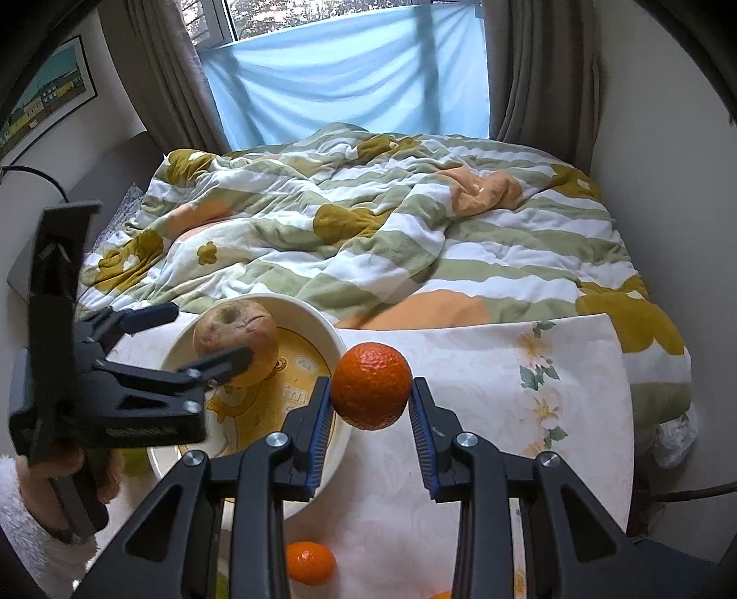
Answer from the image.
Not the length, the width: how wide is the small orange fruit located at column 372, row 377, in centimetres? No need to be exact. ~3 centimetres.
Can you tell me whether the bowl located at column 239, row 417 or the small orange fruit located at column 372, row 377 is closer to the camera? The small orange fruit.
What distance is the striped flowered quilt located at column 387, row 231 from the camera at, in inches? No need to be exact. ~20 inches.
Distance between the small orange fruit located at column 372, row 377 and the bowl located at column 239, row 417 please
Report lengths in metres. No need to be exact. ~0.16 metres.
